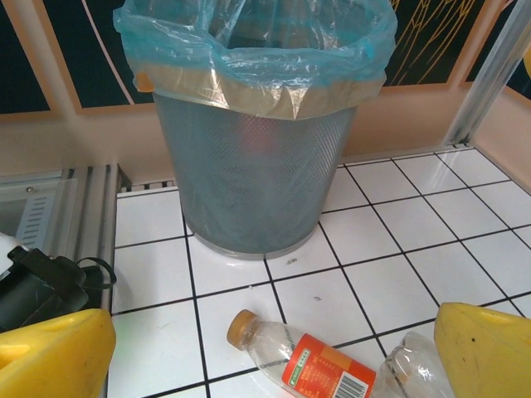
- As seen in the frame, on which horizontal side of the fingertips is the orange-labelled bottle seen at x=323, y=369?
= right
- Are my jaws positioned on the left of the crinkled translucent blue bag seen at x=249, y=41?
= no
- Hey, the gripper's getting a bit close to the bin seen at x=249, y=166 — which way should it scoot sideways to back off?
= right
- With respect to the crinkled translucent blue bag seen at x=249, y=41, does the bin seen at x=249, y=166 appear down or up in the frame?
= down
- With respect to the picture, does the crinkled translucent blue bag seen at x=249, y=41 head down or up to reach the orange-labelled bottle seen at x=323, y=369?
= down
